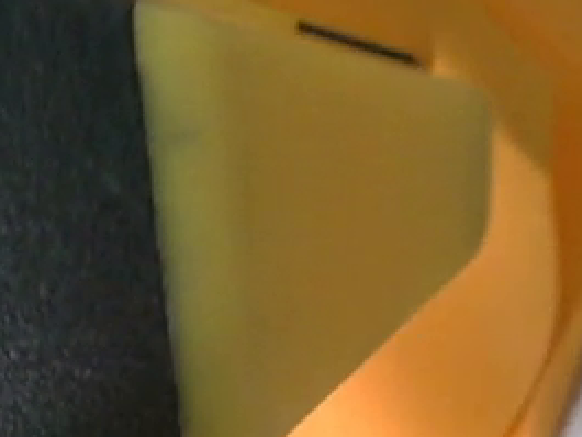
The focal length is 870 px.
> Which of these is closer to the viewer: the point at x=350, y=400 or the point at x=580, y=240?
the point at x=580, y=240
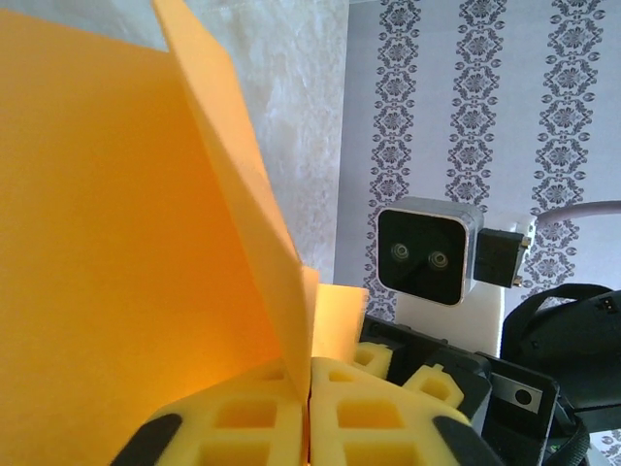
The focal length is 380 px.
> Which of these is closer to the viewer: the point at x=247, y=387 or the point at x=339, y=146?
the point at x=247, y=387
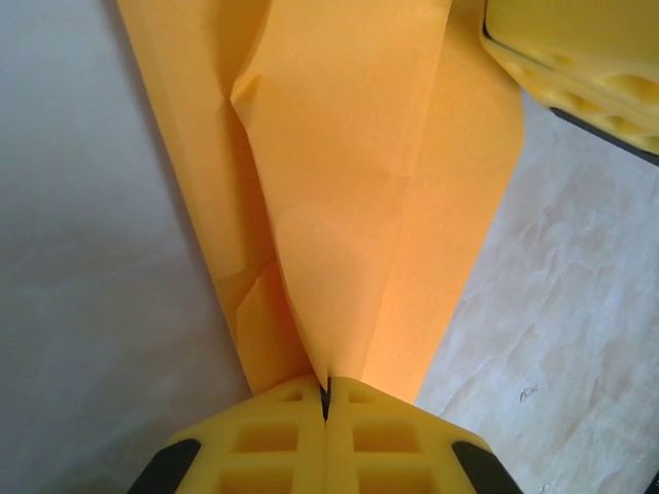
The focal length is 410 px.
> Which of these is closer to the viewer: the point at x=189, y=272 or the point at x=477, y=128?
the point at x=189, y=272
